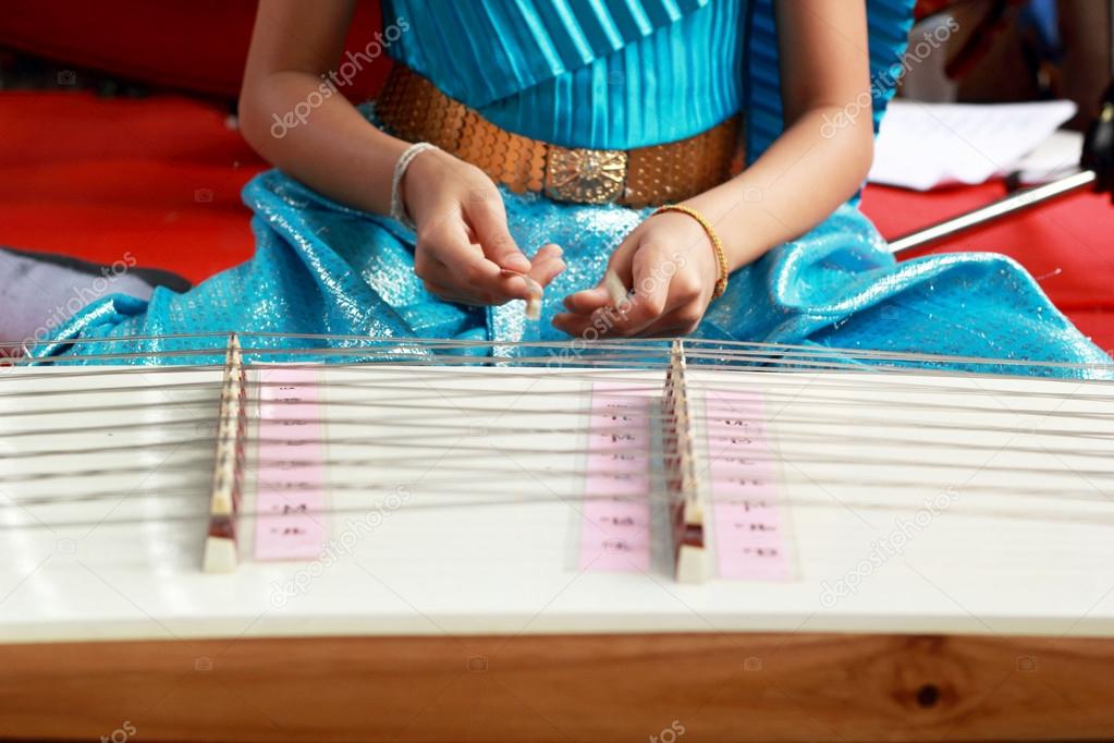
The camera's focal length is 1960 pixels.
1. Work out whether pixel (151, 153) or the white beaded bracelet at (398, 182) is the more distant one. Use a full sentence.
In this photo, of pixel (151, 153) and the white beaded bracelet at (398, 182), the more distant one is pixel (151, 153).
2. depth from camera for the string bridge at (682, 473)
Use a full sentence.
The z-distance from the camera to the string bridge at (682, 473) is 1.10 metres.
3. Tell me if the gold belt buckle is farther away than the white paper at (959, 141). Yes or no?
no
